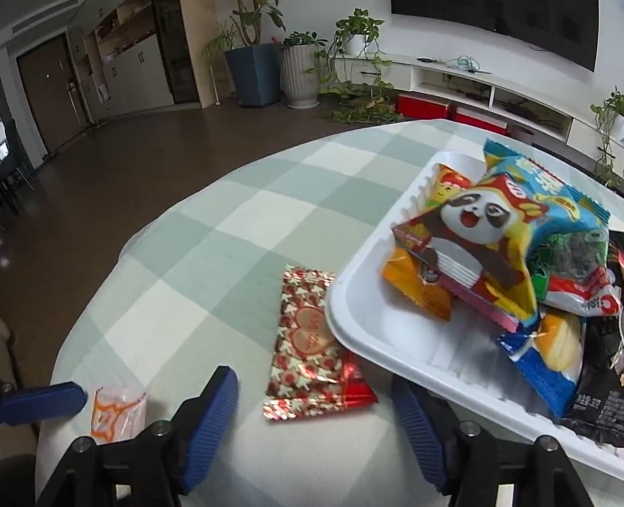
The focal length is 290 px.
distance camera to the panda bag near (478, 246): 11.1 cm
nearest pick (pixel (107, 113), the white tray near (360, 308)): The white tray near (360, 308)
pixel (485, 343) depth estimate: 12.2 cm
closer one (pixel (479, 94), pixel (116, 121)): Pixel (479, 94)
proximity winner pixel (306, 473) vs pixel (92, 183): Pixel (306, 473)
